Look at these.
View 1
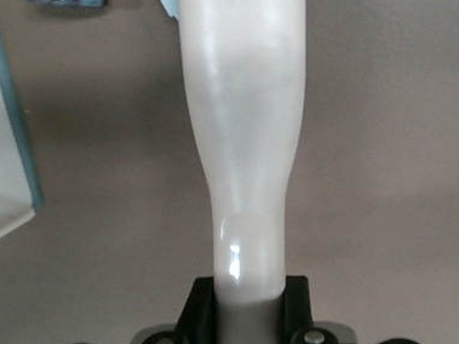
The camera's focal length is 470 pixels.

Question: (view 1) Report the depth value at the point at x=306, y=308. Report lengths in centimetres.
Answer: approx. 13.9 centimeters

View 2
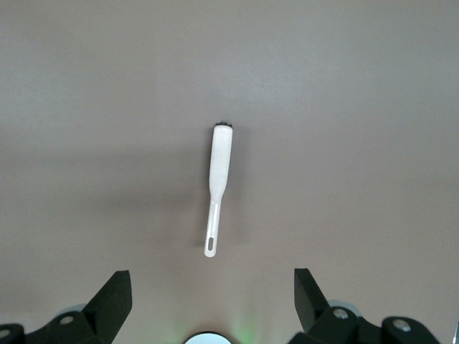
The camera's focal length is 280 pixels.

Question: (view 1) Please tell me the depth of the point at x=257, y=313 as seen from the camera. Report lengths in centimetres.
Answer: approx. 14.1 centimeters

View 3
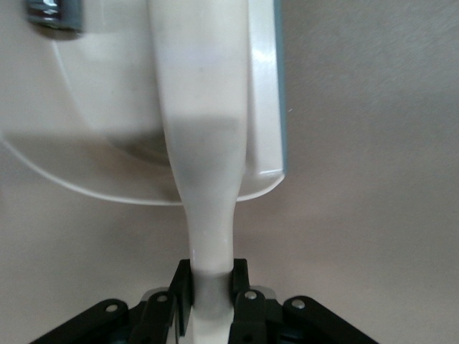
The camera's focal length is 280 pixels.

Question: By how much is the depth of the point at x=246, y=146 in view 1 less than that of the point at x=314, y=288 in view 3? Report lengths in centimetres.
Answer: 8.4 centimeters

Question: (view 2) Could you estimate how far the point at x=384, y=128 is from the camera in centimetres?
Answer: approx. 61.8 centimeters

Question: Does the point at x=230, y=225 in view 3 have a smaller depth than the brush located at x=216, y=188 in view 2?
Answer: yes

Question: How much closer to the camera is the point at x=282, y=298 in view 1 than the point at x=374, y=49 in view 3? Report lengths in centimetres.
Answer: 2.2 centimeters

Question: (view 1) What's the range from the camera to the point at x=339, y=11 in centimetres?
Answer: approx. 17.5 centimeters

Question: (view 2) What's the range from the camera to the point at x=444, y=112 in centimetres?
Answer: approx. 61.3 centimeters

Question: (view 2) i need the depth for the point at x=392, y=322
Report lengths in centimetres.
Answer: approx. 9.9 centimeters

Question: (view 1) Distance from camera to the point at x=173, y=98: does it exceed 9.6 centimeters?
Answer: yes

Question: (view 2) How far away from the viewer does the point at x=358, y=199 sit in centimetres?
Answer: approx. 65.6 centimeters

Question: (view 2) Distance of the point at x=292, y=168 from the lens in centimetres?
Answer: approx. 63.4 centimeters

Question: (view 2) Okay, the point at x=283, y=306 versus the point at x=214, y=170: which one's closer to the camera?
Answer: the point at x=214, y=170

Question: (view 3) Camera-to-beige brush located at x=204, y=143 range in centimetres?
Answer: approx. 13.0 centimeters

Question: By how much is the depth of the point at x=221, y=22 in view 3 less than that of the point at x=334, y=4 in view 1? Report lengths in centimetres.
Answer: 5.5 centimeters

